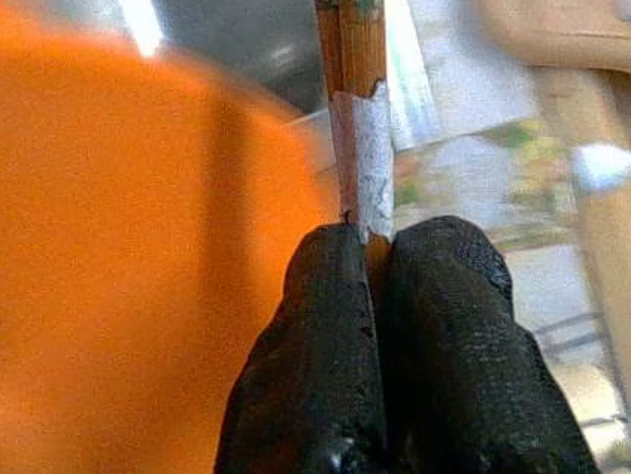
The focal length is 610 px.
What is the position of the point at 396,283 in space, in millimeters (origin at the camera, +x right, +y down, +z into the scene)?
(11, 7, 85)

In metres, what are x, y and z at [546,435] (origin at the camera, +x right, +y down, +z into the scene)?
(0.022, 0.019, 0.057)

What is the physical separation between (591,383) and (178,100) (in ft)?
1.228

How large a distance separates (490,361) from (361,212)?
0.039 metres

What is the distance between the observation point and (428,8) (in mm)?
460

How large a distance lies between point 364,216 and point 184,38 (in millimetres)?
378

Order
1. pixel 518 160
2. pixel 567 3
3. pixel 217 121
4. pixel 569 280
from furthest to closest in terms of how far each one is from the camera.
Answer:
pixel 569 280, pixel 567 3, pixel 518 160, pixel 217 121

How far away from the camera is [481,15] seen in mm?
438

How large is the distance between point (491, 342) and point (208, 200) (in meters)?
0.073

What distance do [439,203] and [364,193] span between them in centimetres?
27.9

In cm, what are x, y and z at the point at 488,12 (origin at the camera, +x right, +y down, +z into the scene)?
(12.9, -16.7, 43.2)

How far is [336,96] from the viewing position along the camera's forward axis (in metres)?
0.093

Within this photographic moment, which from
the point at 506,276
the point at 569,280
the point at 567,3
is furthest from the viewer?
the point at 569,280

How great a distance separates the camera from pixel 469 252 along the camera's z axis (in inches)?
3.34

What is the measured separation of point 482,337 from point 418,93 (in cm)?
42.3

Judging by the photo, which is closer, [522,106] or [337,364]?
[337,364]

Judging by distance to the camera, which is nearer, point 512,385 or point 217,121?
point 512,385

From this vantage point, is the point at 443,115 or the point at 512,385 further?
the point at 443,115

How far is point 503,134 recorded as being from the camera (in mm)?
361

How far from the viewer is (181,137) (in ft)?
0.371

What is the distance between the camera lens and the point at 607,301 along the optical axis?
47.6 cm

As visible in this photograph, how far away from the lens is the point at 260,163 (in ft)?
0.408

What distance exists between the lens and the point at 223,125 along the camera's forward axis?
0.115m
